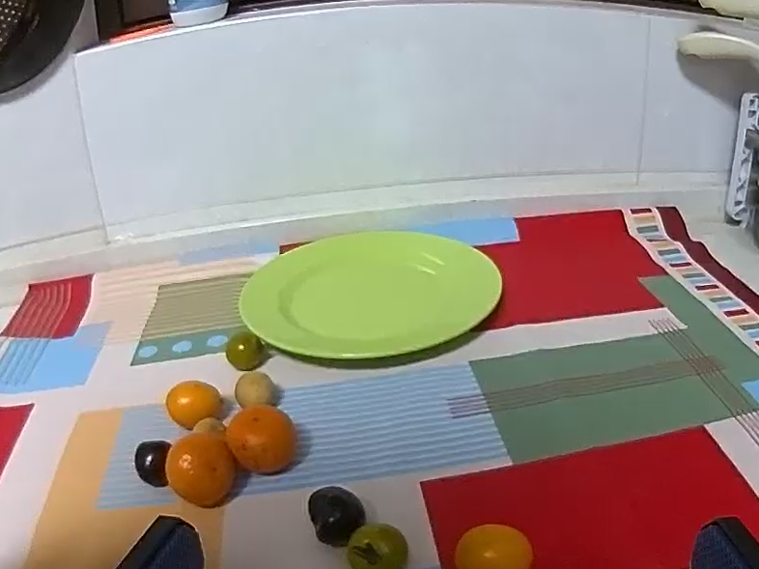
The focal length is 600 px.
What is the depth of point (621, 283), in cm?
53.2
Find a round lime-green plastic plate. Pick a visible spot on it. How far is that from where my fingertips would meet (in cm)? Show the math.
Where the fingertips would meet: at (452, 506), depth: about 12.9 cm
Round lime-green plastic plate: at (360, 295), depth: about 50.7 cm
Forward = object depth - fingertip depth = 50.7 - 12.9 = 37.8 cm
Right of the fingertips: about -7.6 cm
Down from the fingertips: about -7.7 cm
Distance = sqrt(forward^2 + right^2 + down^2) = sqrt(37.8^2 + (-7.6)^2 + (-7.7)^2) = 39.3 cm
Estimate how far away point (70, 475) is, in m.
0.325
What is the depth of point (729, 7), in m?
0.478
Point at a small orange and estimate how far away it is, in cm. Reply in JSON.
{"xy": [264, 439], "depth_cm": 31.8}
